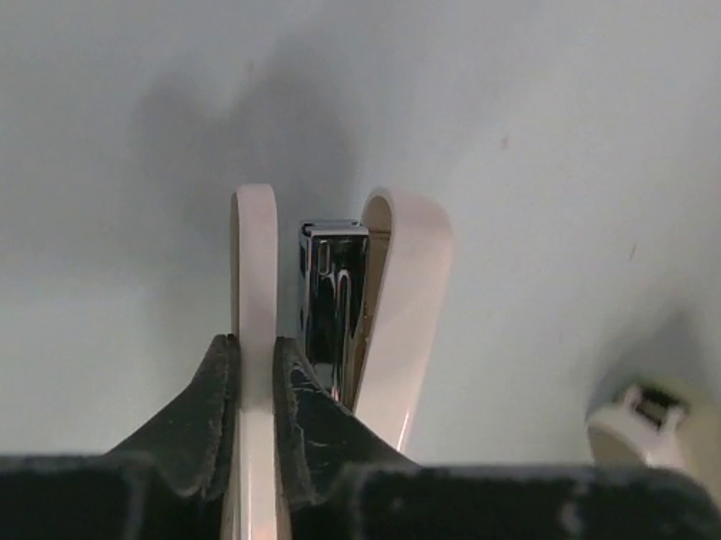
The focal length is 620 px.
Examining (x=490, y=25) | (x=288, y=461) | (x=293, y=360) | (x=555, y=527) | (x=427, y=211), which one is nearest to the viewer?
(x=555, y=527)

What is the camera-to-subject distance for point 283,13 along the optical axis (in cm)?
15.5

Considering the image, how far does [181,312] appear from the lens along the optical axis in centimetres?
16.1

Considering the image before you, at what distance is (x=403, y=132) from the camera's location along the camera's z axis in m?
0.181

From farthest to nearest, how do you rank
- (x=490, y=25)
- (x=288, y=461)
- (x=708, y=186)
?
(x=708, y=186) > (x=490, y=25) > (x=288, y=461)

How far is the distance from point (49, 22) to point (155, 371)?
0.090 metres

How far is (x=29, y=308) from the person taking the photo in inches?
5.55

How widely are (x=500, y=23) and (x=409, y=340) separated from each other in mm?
102

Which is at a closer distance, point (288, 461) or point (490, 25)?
point (288, 461)

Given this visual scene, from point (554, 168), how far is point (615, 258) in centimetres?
4.8

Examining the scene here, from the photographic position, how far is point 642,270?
245 millimetres

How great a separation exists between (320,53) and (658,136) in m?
0.133

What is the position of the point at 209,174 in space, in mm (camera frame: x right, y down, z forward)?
(-39, -25, 156)

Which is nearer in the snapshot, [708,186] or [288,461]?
[288,461]

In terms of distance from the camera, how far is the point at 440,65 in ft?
0.595

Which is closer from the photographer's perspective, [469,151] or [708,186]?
[469,151]

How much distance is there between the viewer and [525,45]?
0.637ft

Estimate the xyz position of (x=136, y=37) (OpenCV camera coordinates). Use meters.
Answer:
(-0.053, -0.055, 0.139)

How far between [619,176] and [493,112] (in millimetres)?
61

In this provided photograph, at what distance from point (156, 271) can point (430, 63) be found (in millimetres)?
96

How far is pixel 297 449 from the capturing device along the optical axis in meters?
0.081

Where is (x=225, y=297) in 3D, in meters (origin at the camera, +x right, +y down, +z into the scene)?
(-0.037, 0.007, 0.166)

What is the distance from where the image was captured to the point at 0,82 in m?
0.127
